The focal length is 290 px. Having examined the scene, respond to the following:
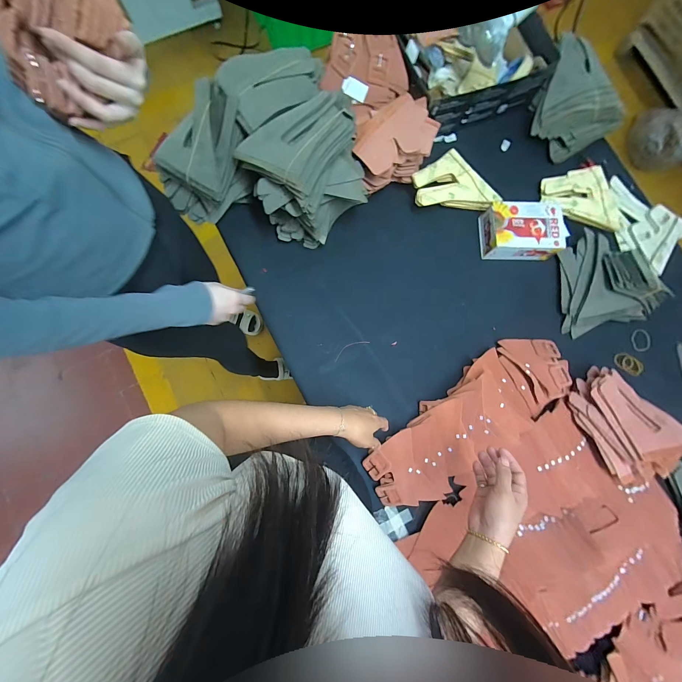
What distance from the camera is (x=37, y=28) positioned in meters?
0.291

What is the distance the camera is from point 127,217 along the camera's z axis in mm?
415

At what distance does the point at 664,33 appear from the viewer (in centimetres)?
147.3

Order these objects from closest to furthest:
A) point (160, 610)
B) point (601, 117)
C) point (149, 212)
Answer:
point (160, 610) < point (149, 212) < point (601, 117)

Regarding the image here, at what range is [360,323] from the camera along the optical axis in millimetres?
670

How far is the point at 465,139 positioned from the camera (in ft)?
2.487

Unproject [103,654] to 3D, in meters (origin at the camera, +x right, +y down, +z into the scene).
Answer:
(-0.081, 0.106, 0.099)

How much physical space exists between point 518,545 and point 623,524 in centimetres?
21.8

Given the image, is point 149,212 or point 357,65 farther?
point 357,65

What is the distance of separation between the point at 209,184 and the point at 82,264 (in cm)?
31.5

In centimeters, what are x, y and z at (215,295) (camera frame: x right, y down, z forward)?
(-20.9, -7.5, 48.9)

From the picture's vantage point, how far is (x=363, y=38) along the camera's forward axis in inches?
24.11

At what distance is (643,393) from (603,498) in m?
0.262

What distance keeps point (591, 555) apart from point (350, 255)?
29.24 inches

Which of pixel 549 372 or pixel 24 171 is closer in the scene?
pixel 24 171

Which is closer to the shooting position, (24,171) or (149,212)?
(24,171)

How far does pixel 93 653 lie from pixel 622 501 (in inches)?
32.24

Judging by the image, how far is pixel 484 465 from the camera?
19.18 inches

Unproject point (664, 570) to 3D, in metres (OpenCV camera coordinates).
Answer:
(0.630, 0.447, 0.573)

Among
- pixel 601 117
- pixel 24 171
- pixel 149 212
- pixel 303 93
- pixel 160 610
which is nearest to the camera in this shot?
pixel 160 610

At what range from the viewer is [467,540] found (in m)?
0.415

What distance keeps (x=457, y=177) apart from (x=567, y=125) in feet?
0.905

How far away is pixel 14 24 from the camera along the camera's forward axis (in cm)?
30.0
